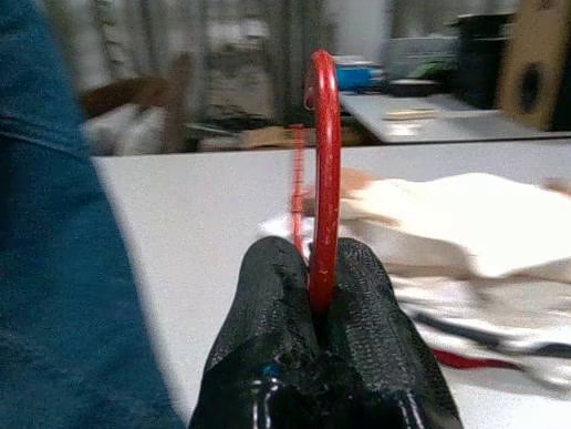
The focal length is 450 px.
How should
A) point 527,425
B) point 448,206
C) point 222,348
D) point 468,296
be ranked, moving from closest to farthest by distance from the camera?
point 222,348
point 527,425
point 468,296
point 448,206

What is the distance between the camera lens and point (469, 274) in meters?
0.400

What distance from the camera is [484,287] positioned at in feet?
1.275

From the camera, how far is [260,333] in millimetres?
61

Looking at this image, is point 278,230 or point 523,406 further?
point 278,230

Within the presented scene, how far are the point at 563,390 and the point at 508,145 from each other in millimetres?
756

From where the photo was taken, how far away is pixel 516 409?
0.312m

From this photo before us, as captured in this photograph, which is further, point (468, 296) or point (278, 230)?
point (278, 230)

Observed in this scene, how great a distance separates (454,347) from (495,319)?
42 mm

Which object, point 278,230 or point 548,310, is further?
point 278,230

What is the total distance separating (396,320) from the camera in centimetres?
6.7

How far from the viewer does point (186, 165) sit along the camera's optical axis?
899 mm

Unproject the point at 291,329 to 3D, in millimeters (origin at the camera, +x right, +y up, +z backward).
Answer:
(1, -16, -62)

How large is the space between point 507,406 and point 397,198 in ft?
0.787

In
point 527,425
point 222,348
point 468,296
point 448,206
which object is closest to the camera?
point 222,348

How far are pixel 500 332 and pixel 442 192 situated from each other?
0.771 feet

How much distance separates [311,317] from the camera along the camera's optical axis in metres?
0.072

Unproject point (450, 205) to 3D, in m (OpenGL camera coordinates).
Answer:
(0.182, 0.009, -0.497)

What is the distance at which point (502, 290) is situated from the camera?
37.8cm

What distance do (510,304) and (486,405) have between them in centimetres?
9.4

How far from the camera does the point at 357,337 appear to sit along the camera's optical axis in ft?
0.209

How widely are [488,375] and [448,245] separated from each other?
111mm

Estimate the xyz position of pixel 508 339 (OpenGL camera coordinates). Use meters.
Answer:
(0.174, -0.098, -0.348)
